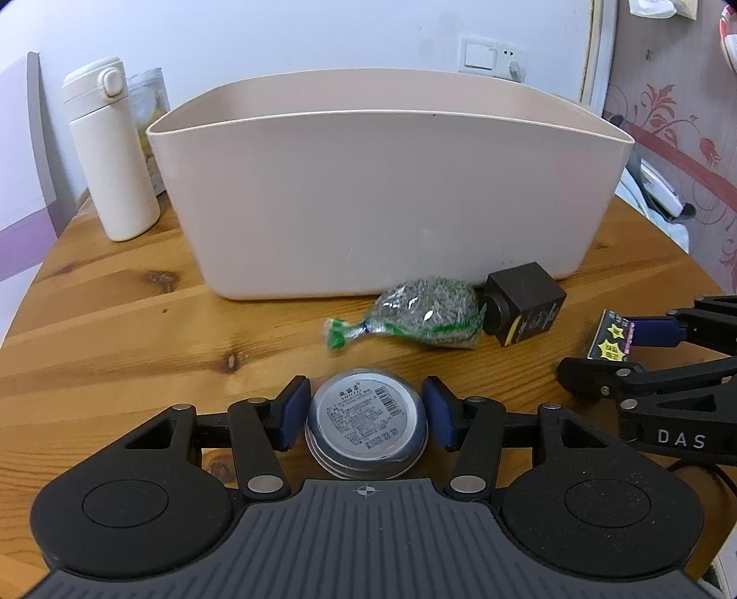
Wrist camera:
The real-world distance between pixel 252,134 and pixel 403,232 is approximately 8.6 centimetres.
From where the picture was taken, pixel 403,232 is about 16.8 centimetres away.
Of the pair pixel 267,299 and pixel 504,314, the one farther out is pixel 267,299.
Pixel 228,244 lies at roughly 16.8 centimetres from the camera.
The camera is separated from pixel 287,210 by 15.3 centimetres.
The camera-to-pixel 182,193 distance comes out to 14.3 centimetres.
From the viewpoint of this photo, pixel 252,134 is 12.2 centimetres away.
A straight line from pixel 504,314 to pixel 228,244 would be 14.9 centimetres long.
